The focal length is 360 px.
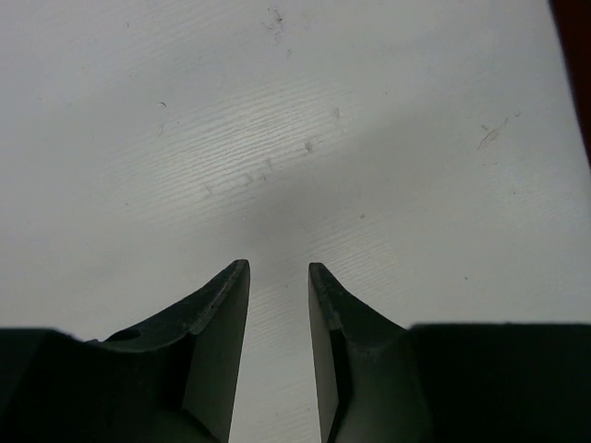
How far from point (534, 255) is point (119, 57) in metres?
0.328

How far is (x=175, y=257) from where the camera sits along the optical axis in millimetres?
260

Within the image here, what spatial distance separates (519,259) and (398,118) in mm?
141

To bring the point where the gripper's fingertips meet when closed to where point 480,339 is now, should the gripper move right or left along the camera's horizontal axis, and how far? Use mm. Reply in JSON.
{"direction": "right", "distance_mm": 23}

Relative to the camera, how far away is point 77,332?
0.873 feet

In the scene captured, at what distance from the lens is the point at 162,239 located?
0.258 m

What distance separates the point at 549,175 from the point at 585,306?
109 millimetres

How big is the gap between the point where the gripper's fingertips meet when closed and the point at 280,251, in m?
0.113

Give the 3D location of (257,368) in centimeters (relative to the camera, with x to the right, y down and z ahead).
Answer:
(-2.6, 10.8, 27.6)

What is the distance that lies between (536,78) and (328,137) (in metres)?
0.152

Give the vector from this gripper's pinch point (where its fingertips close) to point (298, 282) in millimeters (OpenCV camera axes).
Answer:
(11, 24, 117)

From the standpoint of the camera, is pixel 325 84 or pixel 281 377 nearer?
pixel 325 84

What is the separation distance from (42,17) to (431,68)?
0.858 ft

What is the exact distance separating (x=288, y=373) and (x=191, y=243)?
12.4cm

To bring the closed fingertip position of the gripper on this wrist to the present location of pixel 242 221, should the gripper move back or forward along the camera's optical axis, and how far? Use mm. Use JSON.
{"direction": "forward", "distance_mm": 108}

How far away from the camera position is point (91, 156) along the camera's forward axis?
0.811 ft

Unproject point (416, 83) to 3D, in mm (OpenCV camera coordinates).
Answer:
(87, -100, 248)

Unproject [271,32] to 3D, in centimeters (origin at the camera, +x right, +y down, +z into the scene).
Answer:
(-1.3, -13.0, 23.9)

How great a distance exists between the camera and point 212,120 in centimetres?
24.7

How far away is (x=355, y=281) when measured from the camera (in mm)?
268

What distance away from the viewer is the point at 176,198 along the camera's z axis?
0.254 metres

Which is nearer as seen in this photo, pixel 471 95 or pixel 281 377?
pixel 471 95

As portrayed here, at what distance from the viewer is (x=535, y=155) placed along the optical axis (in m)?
0.258

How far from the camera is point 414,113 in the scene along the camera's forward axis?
0.251m
